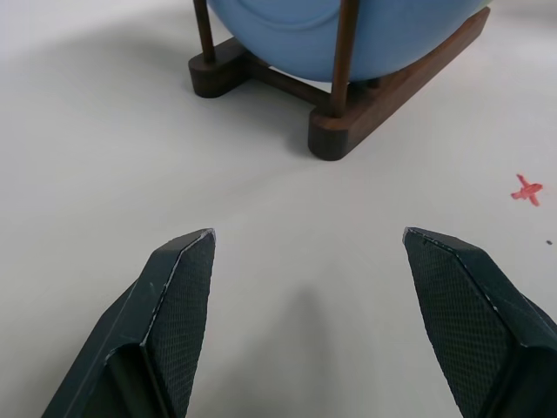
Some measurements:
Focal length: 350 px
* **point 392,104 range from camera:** 8.1 in
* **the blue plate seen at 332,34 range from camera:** 6.0 in
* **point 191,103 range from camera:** 8.4 in
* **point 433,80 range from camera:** 9.4 in
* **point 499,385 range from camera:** 2.5 in
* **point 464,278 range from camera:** 2.8 in
